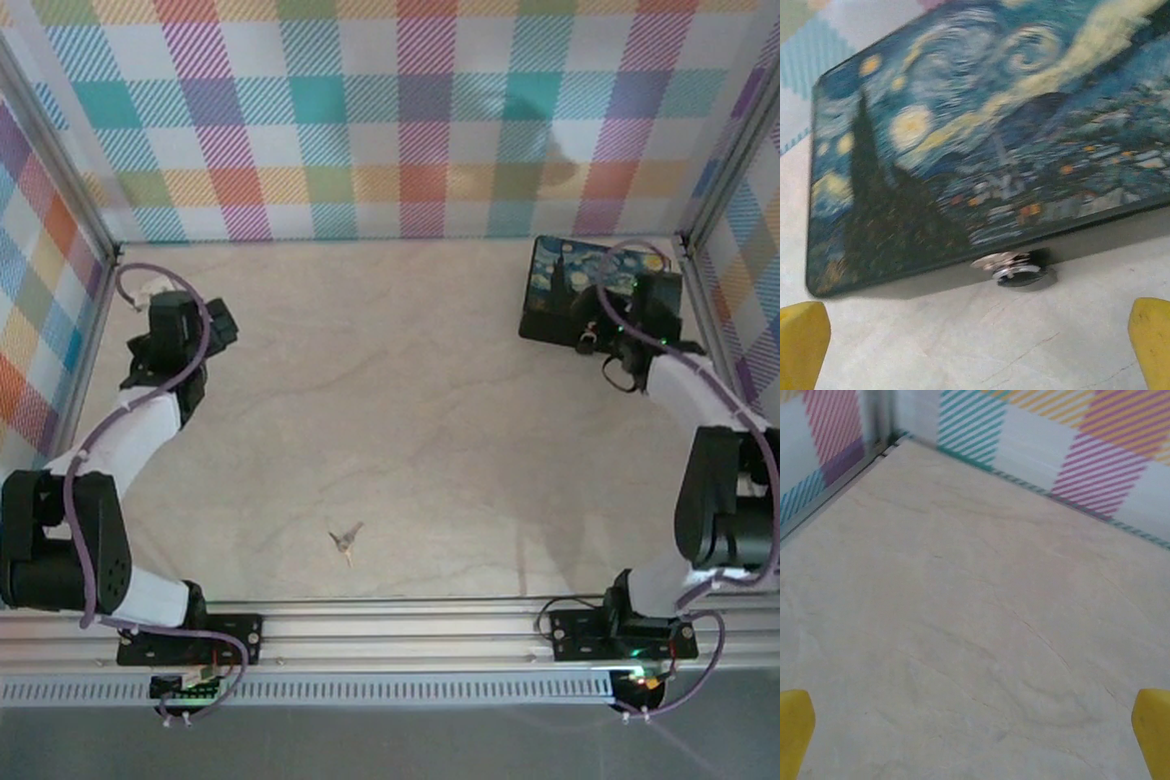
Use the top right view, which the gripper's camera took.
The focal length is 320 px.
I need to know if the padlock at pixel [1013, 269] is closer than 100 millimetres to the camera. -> no
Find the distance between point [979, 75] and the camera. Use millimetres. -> 182 millimetres, roughly.
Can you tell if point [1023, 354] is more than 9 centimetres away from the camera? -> yes
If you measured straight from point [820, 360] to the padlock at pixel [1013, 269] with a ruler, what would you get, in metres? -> Somewhere around 0.104 metres.
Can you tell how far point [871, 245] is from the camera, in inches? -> Estimated at 7.1 inches.
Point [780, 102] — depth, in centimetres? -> 36.8 centimetres from the camera.
